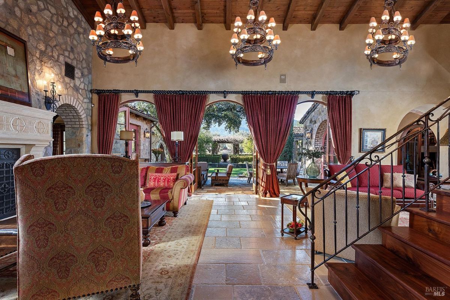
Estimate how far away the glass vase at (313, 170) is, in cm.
481.2
